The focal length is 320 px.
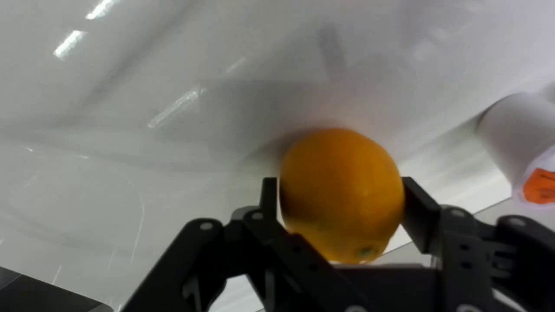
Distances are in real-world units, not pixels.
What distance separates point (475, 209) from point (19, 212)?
0.976 feet

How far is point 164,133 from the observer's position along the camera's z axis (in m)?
0.162

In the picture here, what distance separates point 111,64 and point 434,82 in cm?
15.1

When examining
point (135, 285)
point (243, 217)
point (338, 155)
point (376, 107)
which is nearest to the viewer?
point (243, 217)

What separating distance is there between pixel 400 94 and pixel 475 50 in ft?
0.122

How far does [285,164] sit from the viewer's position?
0.161m

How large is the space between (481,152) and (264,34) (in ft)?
0.490

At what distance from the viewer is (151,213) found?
20.0 centimetres

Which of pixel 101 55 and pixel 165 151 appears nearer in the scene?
pixel 101 55

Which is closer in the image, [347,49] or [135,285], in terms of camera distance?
[347,49]

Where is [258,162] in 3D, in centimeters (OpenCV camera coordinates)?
(-1.2, 0.3, 18.1)

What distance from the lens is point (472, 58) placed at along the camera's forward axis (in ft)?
0.496

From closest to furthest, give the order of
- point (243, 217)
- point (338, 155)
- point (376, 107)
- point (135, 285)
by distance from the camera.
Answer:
point (243, 217) < point (338, 155) < point (376, 107) < point (135, 285)

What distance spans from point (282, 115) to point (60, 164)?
0.120m

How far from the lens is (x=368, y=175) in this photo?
0.138m

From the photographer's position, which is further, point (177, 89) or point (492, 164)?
point (492, 164)

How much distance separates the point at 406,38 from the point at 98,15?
12.8 centimetres

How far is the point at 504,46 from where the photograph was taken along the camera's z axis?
0.149 meters

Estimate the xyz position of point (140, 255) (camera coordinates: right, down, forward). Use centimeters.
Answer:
(-9.9, 7.0, 22.8)

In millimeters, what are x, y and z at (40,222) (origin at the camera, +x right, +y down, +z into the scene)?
(-147, 40, 196)

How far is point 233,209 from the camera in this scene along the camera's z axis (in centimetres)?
20.4

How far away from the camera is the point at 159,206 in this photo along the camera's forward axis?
19.6 centimetres

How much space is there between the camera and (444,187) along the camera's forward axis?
8.27 inches
